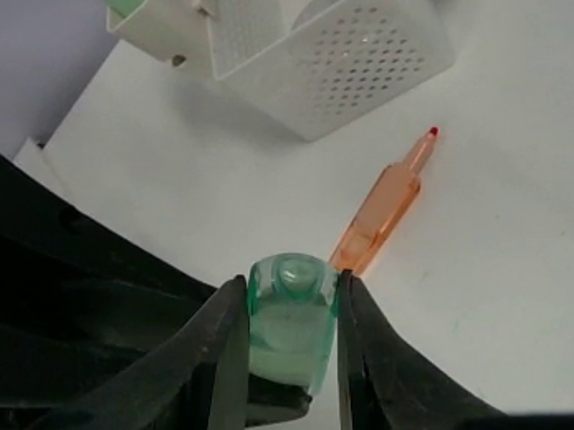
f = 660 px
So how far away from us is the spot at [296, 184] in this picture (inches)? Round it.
18 in
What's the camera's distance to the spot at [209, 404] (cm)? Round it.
9 cm
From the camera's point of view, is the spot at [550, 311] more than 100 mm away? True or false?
true
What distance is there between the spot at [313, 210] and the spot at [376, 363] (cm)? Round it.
36 cm
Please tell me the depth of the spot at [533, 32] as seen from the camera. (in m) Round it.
0.39 m
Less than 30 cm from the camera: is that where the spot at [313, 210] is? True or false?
false
